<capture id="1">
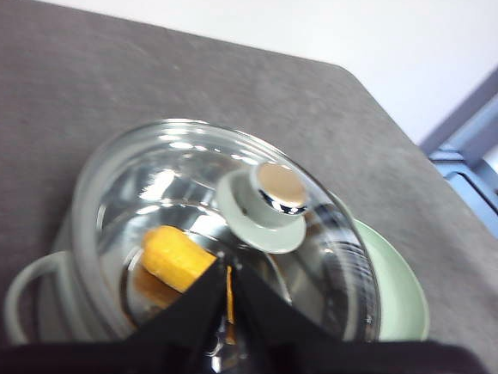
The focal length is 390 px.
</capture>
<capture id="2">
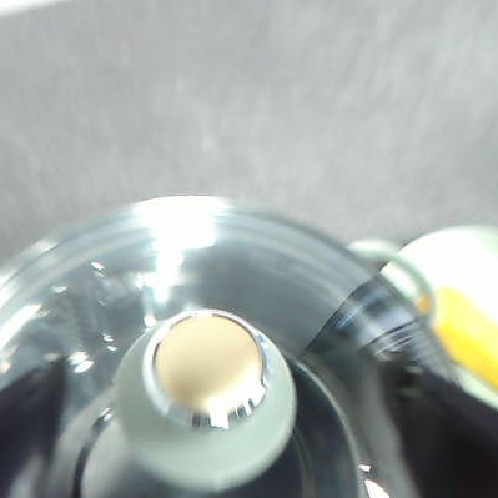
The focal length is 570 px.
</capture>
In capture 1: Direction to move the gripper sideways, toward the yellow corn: left.
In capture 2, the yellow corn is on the right.
